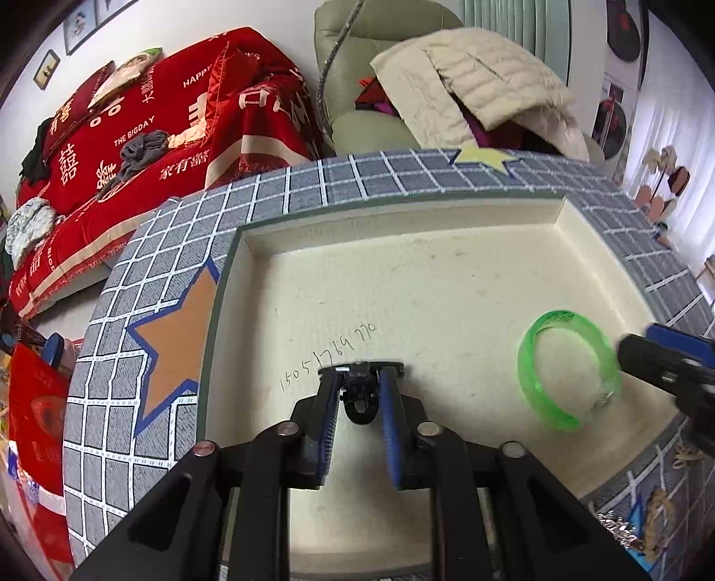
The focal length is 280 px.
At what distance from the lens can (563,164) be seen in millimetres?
310

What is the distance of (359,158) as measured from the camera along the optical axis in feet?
1.006

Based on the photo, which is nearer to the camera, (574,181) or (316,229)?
(316,229)

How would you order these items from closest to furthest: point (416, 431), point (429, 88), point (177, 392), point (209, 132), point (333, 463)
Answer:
point (416, 431), point (333, 463), point (177, 392), point (429, 88), point (209, 132)

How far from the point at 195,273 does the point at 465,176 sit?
29.5 cm

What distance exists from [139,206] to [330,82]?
0.833 meters

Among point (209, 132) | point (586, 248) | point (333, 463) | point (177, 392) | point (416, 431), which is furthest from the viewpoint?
point (209, 132)

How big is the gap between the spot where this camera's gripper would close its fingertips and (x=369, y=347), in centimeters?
2.7

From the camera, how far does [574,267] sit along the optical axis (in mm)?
182

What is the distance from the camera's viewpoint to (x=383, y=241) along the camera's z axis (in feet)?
0.681

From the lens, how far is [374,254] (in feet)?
0.654

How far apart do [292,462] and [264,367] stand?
9.4 centimetres

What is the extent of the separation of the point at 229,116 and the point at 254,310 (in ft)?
2.397

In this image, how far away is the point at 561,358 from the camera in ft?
0.447

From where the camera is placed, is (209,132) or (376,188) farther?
(209,132)

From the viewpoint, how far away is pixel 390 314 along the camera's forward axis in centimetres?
16.7

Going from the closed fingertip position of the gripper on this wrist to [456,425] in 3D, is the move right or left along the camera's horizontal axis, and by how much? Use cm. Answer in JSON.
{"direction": "right", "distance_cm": 4.8}

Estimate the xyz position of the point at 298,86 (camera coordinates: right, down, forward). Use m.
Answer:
(-0.291, -1.033, 0.972)

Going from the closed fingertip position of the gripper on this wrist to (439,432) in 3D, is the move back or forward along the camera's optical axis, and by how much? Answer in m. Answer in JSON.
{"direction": "back", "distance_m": 0.057}

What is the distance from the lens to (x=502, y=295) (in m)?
0.169

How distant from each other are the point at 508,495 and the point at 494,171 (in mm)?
338

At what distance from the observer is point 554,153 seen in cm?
48.7

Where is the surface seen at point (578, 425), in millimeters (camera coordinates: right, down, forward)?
(114, 62, 100)

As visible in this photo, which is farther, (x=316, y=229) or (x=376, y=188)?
(x=376, y=188)

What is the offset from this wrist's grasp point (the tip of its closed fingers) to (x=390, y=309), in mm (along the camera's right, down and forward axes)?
(19, -33, 39)

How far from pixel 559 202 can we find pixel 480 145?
36.7cm

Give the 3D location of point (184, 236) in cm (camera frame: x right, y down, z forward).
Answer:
(-19.4, -7.7, 25.2)
